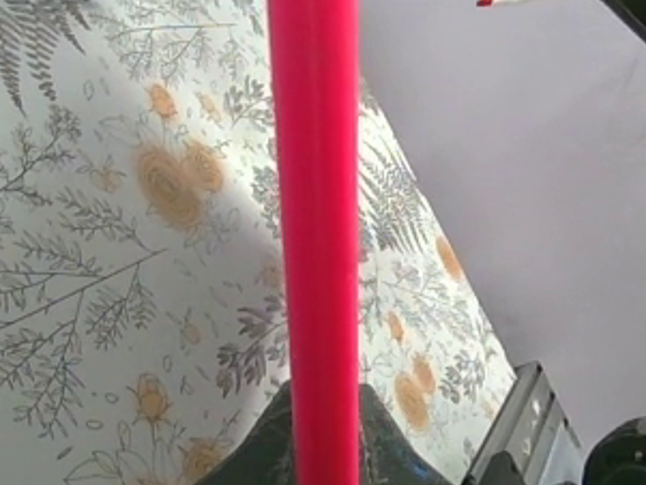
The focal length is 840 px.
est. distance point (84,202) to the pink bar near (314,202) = 0.297 metres
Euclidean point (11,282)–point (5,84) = 0.091 metres
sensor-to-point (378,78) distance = 0.787 metres
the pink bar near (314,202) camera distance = 0.069 metres
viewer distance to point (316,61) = 0.064 metres
